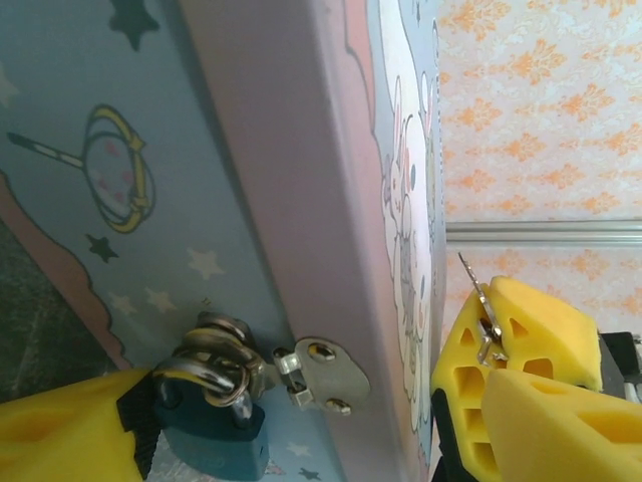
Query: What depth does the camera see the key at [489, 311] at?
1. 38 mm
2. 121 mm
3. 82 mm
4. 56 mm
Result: 2
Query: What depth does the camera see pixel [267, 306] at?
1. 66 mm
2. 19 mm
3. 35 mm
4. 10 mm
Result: 1
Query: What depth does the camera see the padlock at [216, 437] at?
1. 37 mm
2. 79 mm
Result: 2
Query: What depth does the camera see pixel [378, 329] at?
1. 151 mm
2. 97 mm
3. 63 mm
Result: 3
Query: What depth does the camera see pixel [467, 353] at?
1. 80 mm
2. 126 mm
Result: 2
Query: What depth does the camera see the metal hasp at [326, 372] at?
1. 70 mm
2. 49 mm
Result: 1
